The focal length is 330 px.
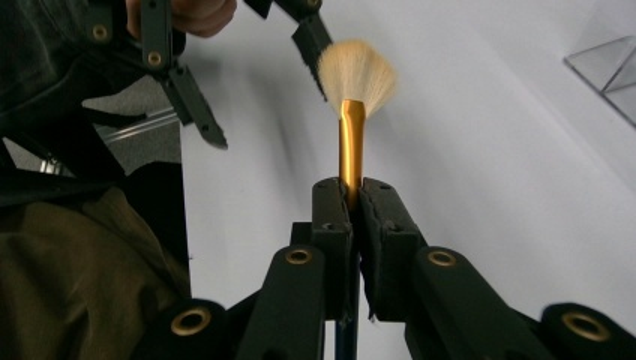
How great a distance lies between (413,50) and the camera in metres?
0.284

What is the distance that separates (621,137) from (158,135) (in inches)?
50.38

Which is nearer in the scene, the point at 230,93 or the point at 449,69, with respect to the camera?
the point at 449,69

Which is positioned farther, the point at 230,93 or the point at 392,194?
the point at 230,93

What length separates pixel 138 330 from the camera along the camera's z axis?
0.892 ft

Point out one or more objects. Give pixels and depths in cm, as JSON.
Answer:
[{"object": "makeup brush", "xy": [353, 113], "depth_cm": 9.1}]

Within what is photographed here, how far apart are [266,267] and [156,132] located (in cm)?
118.2

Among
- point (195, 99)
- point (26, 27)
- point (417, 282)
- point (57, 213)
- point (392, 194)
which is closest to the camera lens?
point (417, 282)

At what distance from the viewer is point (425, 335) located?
0.215 ft

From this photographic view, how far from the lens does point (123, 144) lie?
48.02 inches

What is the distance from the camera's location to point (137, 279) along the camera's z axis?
11.56 inches

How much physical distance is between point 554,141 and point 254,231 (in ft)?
0.687

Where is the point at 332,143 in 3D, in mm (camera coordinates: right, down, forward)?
(11, -28, 249)

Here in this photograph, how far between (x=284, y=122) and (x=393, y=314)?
21.3 centimetres

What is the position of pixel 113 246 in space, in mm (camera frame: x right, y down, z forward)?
(-195, 64, 309)

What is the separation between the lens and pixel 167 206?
356 mm

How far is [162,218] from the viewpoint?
0.348 m

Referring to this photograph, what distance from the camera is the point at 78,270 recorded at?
28.2 centimetres
